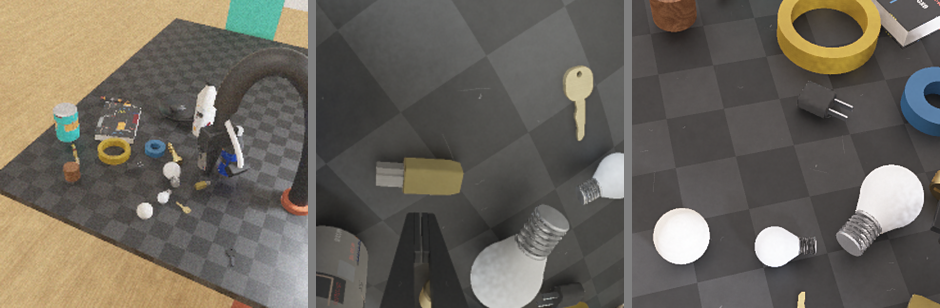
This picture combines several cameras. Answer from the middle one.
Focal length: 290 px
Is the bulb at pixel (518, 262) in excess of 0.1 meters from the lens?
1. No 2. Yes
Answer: 2
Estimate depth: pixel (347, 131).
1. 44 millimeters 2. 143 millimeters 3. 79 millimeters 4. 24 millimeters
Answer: 2
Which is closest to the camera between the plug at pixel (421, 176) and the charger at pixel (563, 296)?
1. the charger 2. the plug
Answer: 2
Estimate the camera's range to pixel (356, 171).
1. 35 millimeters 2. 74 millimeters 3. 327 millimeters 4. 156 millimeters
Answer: 4
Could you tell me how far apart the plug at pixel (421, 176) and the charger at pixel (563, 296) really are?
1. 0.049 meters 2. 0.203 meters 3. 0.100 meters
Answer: 2
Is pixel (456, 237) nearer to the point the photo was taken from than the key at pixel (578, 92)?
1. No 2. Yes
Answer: 1
